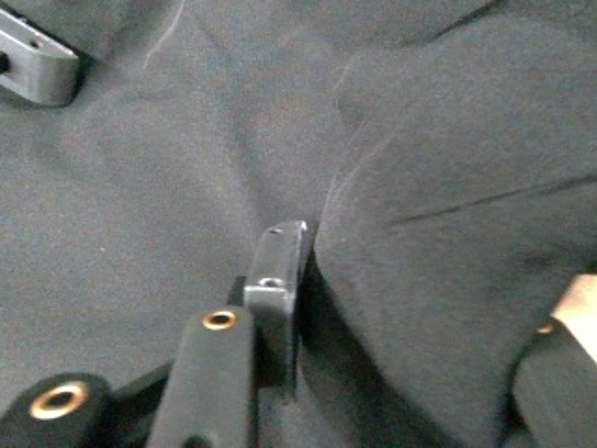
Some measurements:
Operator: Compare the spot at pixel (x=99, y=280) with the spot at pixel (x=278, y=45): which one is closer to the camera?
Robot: The spot at pixel (x=278, y=45)
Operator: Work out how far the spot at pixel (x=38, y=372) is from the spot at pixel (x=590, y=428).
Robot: 7.3 inches
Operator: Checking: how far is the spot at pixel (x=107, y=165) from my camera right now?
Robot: 6.6 inches
